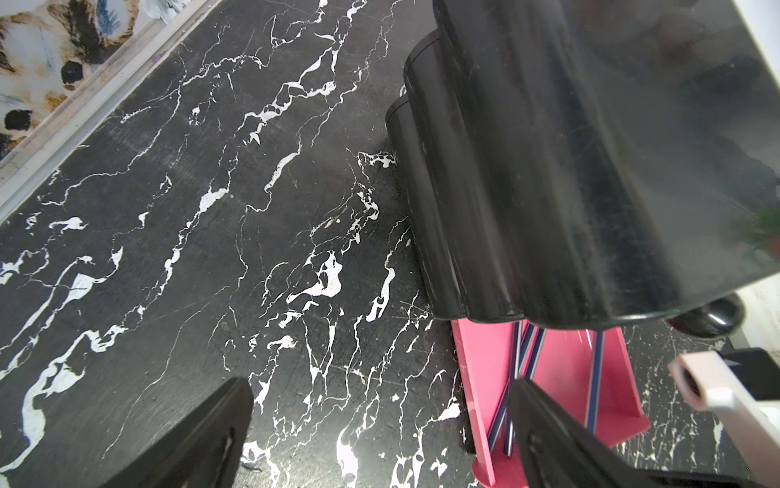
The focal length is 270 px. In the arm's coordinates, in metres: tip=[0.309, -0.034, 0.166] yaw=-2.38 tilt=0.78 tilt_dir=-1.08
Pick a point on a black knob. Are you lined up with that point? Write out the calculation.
Black knob: pixel (700, 326)
Where the gripper would land, going straight down: (338, 350)
Offset right in the image ~ 0.170 m
Offset up in the image ~ 0.019 m
Image right, in the arm's axes = (cos(yaw), sin(yaw)) = (cos(-2.38), sin(-2.38)) = (-0.724, -0.690)
Image up, in the arm's axes = (-sin(yaw), cos(yaw)) = (0.690, -0.724)
Move = offset right * image right + offset up * image up = 0.170 * (-0.724, -0.690) + 0.019 * (0.690, -0.724) = (-0.110, -0.131) m
New position = tip + move = (0.309, -0.034) + (-0.110, -0.131) = (0.199, -0.165) m
Length of the move = sqrt((-0.110)**2 + (-0.131)**2) = 0.171 m
Lined up (within 0.02 m)? 0.171 >= 0.02, so no
